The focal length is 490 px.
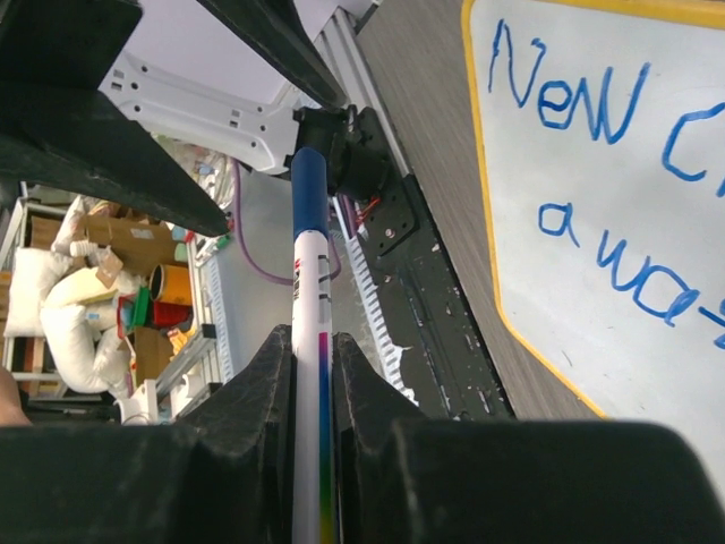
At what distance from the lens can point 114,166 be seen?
159 millimetres

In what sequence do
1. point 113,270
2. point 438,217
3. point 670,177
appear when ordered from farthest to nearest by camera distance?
1. point 113,270
2. point 438,217
3. point 670,177

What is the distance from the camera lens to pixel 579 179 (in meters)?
0.251

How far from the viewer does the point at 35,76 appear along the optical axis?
0.506ft

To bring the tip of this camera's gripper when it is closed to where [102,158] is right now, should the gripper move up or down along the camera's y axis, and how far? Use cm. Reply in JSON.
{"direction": "up", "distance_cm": 5.8}

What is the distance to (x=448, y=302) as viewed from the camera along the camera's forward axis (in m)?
0.507

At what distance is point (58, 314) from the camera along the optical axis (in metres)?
2.849

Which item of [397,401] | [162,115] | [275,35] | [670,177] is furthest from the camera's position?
[162,115]

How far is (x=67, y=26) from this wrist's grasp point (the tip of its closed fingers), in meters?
0.128

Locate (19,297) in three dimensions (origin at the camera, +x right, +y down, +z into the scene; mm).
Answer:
(-2245, 166, 3025)

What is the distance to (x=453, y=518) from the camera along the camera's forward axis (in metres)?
0.032

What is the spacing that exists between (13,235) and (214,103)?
51.7 centimetres

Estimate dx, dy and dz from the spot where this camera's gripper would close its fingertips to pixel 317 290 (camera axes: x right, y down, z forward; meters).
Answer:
(0.003, -0.015, -0.023)

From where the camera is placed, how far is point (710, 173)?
187 millimetres

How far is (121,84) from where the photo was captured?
1.301 ft

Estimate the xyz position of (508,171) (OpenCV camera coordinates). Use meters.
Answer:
(0.088, -0.061, 0.307)

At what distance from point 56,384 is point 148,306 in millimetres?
1127

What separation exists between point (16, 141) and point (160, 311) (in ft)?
9.536

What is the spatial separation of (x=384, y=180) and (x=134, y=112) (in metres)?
0.291

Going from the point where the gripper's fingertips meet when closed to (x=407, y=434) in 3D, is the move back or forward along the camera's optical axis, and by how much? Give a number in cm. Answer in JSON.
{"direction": "back", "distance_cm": 11.0}

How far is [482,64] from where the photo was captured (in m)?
0.273

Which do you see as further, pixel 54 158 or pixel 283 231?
pixel 283 231

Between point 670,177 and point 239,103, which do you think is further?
point 239,103

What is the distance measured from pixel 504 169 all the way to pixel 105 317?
3112 millimetres

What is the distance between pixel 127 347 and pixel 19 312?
2.881 ft

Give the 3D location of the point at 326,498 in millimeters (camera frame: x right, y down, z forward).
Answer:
(-7, 43, 93)

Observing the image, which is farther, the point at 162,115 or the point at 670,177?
the point at 162,115
